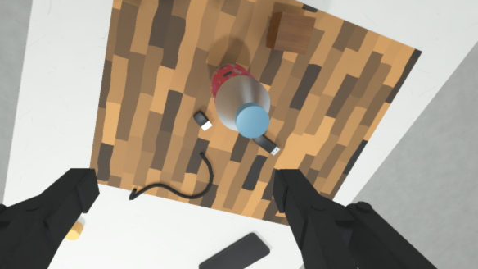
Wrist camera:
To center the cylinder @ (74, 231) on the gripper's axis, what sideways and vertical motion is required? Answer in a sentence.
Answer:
Shift 23.2 cm left and 26.7 cm down.
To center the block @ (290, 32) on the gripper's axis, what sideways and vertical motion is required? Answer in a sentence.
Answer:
Shift 11.2 cm right and 5.4 cm up.
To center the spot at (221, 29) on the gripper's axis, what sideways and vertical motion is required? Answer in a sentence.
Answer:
Shift 2.6 cm right and 5.7 cm up.
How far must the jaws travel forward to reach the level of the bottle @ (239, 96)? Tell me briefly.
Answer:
15.2 cm more.
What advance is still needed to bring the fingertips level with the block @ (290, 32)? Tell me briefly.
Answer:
25.8 cm forward.
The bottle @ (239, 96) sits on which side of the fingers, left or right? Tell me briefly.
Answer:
My answer: right.
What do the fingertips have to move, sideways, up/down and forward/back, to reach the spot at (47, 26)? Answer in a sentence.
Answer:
The move is 20.3 cm left, 6.0 cm up and 28.8 cm forward.
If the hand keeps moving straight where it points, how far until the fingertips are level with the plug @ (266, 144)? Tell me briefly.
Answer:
29.2 cm forward.
